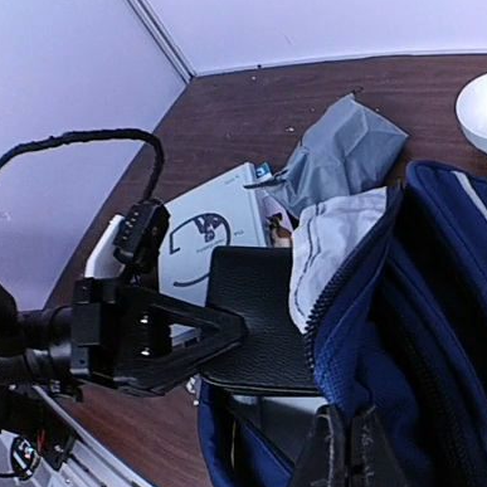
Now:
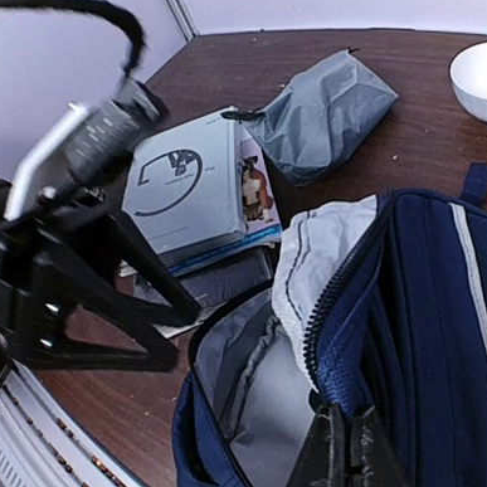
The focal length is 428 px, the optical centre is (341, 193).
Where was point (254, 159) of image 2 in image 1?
[279, 216]
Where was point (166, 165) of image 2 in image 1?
[194, 231]
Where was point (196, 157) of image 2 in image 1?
[223, 221]
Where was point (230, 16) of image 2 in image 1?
[226, 56]
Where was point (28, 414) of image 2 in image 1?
[101, 480]
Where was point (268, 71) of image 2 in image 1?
[274, 113]
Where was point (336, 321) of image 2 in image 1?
on the gripper
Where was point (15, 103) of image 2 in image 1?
[28, 175]
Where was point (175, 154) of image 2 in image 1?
[200, 218]
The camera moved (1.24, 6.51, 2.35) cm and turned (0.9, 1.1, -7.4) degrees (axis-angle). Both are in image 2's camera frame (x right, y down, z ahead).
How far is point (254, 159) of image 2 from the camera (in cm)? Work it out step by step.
Match in image 1: (279, 216)
Lens distortion: small
Without the rotation = (279, 216) rotated by (-0.9, -1.1, 7.4) degrees = (268, 214)
Parallax in y = 214 - 159 = 55 px
Pixels from centre = 214 - 193 = 21 px
Depth = (focal length · move down - pixels from centre · move ahead) / parallax = (428 · 6.51 - 21 · 2.35) / 55 = (2786.28 - 49.35) / 55 = 2736.93 / 55 = 49.8 cm
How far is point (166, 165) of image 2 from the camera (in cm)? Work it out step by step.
Match in image 1: (194, 231)
Lens distortion: too large to triangulate
Estimated depth ≈ 49.3 cm
